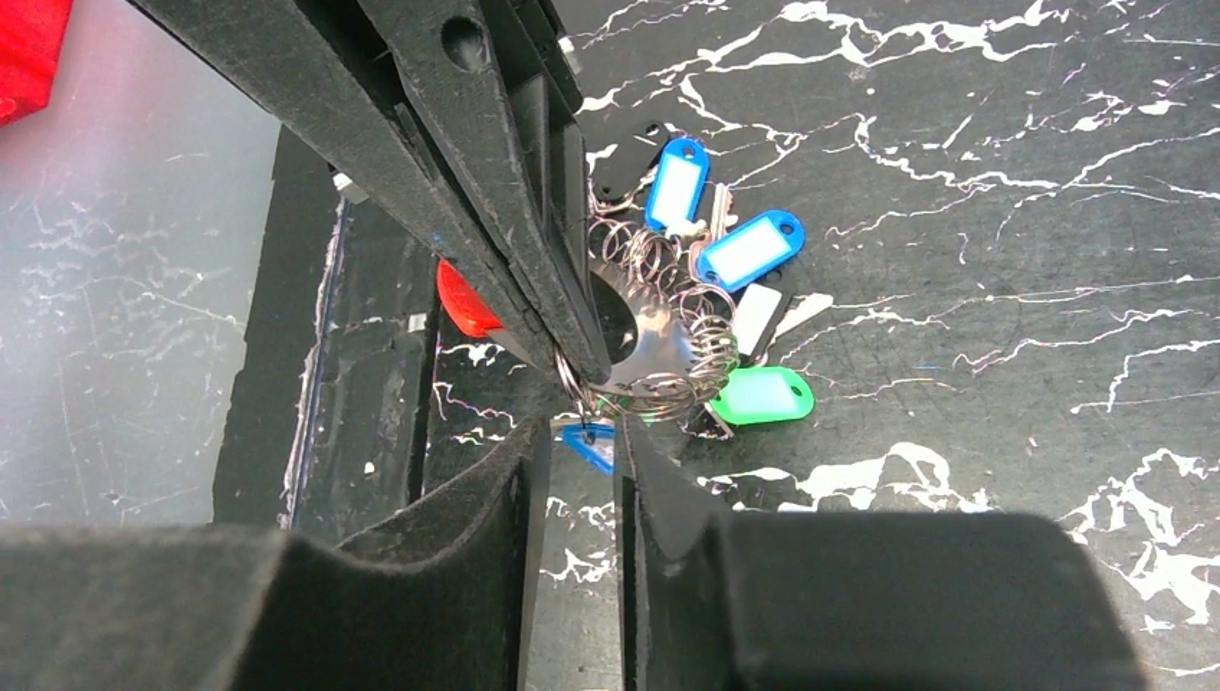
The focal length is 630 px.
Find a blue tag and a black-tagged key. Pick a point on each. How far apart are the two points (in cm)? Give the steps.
Blue tag: pixel (684, 164), depth ~ 25.5 cm
Black-tagged key: pixel (620, 172), depth ~ 30.0 cm
Gap across the image ~ 2.7 cm
Depth gap = 30.0 - 25.5 = 4.5 cm
Straight-line distance = sqrt(gap across the image**2 + depth gap**2) = sqrt(2.7**2 + 4.5**2) = 5.2 cm
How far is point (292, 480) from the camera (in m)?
0.307
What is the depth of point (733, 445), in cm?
24.4
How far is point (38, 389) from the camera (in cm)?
39.8
